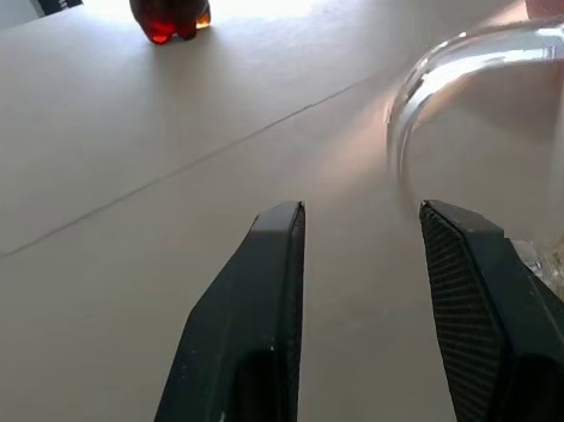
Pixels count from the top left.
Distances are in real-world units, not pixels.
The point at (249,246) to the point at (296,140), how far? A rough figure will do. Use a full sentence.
Measured in 3D, the distance from the point at (249,246) to the point at (296,140) is 7 inches.
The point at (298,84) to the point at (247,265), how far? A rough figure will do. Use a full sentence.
Measured in 3D, the distance from the point at (298,84) to the point at (247,265) is 10 inches.
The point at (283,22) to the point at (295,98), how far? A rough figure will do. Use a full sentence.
Measured in 3D, the distance from the point at (283,22) to the point at (295,98) is 5 inches.
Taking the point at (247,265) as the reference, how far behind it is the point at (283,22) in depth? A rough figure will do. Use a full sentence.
The camera's distance to the point at (283,22) is greater than its distance to the point at (247,265) by 12 inches.
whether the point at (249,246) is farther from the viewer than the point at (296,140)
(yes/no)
No
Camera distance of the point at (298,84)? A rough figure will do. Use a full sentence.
The distance between the lens and the point at (298,84) is 12 inches.
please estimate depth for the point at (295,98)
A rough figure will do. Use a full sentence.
From the viewpoint of this photo, the point at (295,98) is 11 inches away.
